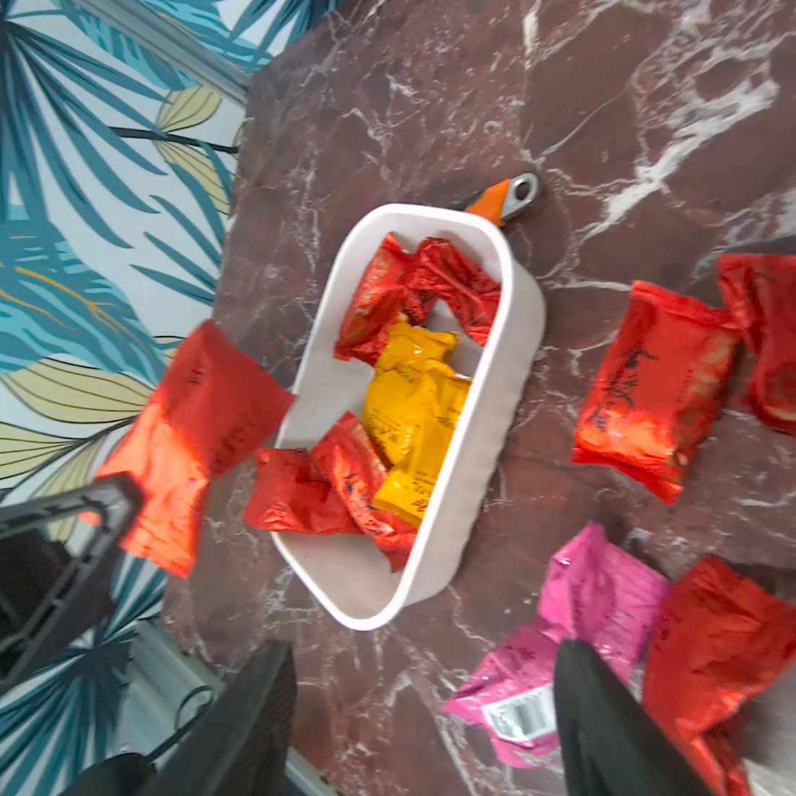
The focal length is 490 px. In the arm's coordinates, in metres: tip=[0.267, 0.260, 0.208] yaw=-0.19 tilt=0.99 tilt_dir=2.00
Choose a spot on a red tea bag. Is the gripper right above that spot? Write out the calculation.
Red tea bag: at (197, 432)
Going straight down, the gripper lands at: (679, 597)
Error right in the picture ~ -0.130 m
Error up in the picture ~ 0.061 m
Picture right, in the arm's axes = (cos(yaw), sin(yaw)) = (cos(-0.19), sin(-0.19)) = (0.982, -0.189)
Picture up, in the arm's axes = (-sin(yaw), cos(yaw)) = (0.189, 0.982)
Move = error right * picture right + error up * picture up = -0.130 * (0.982, -0.189) + 0.061 * (0.189, 0.982) = (-0.116, 0.084) m
Target = tip + move = (0.267, 0.260) + (-0.116, 0.084) = (0.151, 0.344) m
Length of the move = sqrt((-0.116)**2 + 0.084**2) = 0.143 m
Lined up (within 0.02 m)? 0.143 >= 0.02, so no
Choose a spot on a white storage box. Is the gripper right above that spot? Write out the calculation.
White storage box: at (522, 352)
Going straight down, the gripper lands at: (679, 597)
Error right in the picture ~ -0.068 m
Error up in the picture ~ 0.123 m
Picture right, in the arm's axes = (cos(yaw), sin(yaw)) = (cos(-0.19), sin(-0.19)) = (0.982, -0.189)
Picture up, in the arm's axes = (-sin(yaw), cos(yaw)) = (0.189, 0.982)
Move = error right * picture right + error up * picture up = -0.068 * (0.982, -0.189) + 0.123 * (0.189, 0.982) = (-0.044, 0.134) m
Target = tip + move = (0.267, 0.260) + (-0.044, 0.134) = (0.223, 0.394) m
Length of the move = sqrt((-0.044)**2 + 0.134**2) = 0.141 m
Lined up (within 0.02 m)? 0.141 >= 0.02, so no
